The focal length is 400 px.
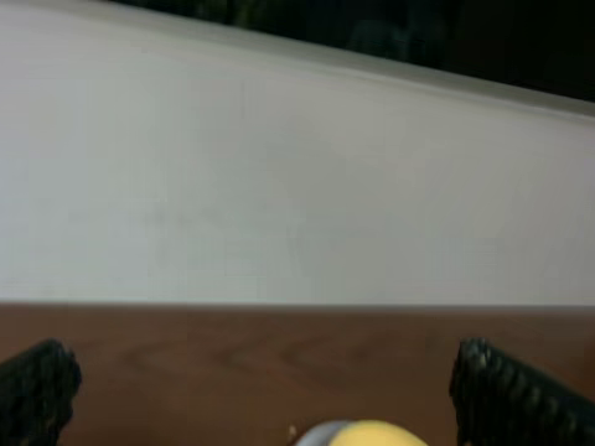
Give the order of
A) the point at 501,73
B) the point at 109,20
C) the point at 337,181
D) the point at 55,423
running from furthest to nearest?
the point at 501,73 > the point at 337,181 > the point at 109,20 > the point at 55,423

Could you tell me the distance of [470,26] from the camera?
2.135 ft

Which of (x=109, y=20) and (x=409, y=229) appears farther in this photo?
(x=409, y=229)

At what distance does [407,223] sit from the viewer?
25.78 inches

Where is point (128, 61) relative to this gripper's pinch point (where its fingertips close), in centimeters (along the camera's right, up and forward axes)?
(-17.4, 20.7, 32.3)

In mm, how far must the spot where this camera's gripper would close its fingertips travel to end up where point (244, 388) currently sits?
435

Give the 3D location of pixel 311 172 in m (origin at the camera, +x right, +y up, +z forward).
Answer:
(0.018, 0.068, 0.550)

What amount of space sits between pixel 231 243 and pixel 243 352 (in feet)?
0.492

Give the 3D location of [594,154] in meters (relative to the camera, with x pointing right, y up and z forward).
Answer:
(0.506, 0.118, 0.721)

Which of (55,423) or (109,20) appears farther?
(109,20)

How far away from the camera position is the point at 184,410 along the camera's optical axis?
0.439 meters

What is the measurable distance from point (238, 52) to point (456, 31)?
386 millimetres

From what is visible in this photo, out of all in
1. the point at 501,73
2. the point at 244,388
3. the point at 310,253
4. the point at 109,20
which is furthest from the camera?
the point at 501,73

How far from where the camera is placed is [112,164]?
1.507ft

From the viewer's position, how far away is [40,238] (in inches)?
18.65

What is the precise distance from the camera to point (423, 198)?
2.105 ft

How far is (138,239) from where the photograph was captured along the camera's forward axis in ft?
1.689

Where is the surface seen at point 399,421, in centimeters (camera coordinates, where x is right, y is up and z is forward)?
(12.8, -25.1, 51.5)

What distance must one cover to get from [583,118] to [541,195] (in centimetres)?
13.5

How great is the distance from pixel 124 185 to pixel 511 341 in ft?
2.345

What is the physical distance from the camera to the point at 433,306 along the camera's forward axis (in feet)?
2.570

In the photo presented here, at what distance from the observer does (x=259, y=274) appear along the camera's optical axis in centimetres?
60.6

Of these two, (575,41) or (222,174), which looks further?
(575,41)

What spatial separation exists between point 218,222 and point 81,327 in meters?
0.223

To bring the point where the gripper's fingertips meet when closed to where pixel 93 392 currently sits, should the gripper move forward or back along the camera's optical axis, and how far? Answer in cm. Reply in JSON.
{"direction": "forward", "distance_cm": 32.9}

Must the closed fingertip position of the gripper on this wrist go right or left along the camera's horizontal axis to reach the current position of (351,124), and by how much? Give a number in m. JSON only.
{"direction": "right", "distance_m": 0.078}

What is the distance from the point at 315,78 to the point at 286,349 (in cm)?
36.7
